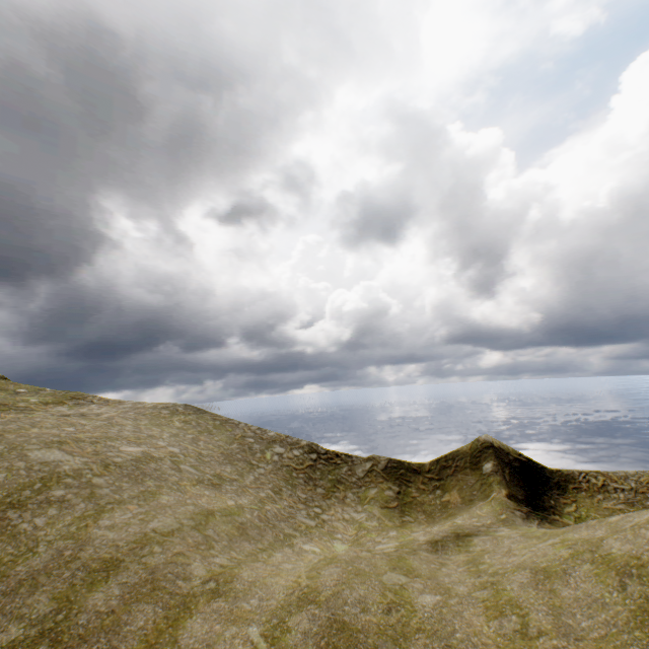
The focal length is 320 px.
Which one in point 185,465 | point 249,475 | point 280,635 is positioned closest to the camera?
point 280,635

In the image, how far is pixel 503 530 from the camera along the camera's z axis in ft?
55.8

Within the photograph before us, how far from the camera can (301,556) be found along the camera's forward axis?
15.2 m

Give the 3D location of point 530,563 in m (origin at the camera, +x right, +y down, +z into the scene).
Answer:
(7.01, 8.11, 11.02)

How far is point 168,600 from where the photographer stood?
9.91 m

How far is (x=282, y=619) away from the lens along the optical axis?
909 cm

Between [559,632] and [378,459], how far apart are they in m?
22.8

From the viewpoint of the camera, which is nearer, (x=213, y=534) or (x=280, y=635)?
(x=280, y=635)

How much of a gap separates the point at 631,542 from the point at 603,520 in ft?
10.9

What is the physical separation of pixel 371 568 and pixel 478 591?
3.58m

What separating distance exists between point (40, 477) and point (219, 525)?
830cm

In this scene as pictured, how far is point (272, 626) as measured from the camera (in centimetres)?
887

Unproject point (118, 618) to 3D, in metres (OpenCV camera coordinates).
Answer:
(-5.74, 8.16, 9.02)

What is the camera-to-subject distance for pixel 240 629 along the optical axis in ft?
29.1

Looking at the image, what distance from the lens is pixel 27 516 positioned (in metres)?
12.5

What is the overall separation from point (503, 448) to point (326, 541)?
58.1ft

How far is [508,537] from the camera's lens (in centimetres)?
1534

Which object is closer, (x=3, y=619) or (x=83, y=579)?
(x=3, y=619)

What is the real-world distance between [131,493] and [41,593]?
642 centimetres

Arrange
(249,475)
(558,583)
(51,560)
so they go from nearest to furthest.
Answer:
(558,583), (51,560), (249,475)

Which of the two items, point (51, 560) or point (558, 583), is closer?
point (558, 583)

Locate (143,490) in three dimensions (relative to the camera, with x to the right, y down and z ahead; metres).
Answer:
(-9.16, 8.39, 16.42)

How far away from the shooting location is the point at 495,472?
83.0ft
